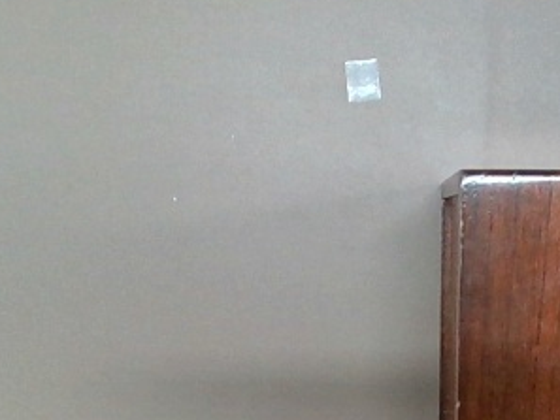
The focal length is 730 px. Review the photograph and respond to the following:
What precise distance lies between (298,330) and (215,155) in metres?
0.146

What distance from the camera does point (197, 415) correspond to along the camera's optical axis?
1.886 ft

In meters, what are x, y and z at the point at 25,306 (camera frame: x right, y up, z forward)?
(-0.195, -0.076, 0.597)

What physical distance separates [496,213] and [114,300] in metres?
0.344

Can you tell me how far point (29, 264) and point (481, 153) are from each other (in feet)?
1.166

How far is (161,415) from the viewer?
22.82 inches

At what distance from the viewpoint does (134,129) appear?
0.582 m

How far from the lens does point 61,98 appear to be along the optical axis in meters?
0.591

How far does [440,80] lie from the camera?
0.545 metres

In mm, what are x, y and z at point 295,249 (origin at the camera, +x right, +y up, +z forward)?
(12, -31, 562)

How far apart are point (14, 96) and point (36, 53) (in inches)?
1.44

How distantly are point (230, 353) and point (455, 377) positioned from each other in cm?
25.8

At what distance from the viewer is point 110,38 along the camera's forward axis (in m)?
0.584

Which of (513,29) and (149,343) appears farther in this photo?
(149,343)

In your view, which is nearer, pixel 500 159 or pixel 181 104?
pixel 500 159

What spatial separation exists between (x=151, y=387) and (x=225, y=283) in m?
0.101

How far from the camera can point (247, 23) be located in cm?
56.8

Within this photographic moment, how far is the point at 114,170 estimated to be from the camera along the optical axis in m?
0.585

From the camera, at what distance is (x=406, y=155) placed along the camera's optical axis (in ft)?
1.801

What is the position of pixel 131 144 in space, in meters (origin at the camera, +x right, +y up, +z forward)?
(-0.109, 0.047, 0.583)
